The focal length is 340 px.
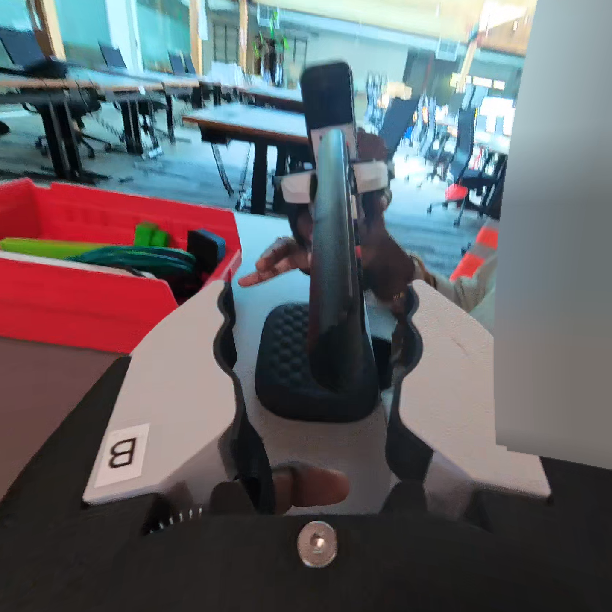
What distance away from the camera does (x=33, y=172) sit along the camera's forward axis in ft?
9.875

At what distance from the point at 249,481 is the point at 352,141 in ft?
0.977

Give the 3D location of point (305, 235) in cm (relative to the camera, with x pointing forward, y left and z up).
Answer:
(25.4, -0.1, 5.1)

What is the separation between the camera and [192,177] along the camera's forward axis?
3.545m

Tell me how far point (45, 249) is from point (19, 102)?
244.9 centimetres

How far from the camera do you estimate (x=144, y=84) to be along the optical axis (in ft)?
10.642

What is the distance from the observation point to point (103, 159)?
12.042ft

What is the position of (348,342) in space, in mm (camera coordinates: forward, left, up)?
(110, -14, -12)

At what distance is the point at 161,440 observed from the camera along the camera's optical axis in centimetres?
7.0

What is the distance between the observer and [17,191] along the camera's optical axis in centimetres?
46.5

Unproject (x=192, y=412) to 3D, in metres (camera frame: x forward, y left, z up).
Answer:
(0.075, 0.024, -0.023)

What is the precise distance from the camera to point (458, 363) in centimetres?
8.4

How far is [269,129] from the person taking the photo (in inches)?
65.71

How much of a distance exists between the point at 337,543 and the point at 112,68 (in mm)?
5396

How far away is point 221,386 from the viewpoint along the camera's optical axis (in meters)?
0.081

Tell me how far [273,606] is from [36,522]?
0.042m
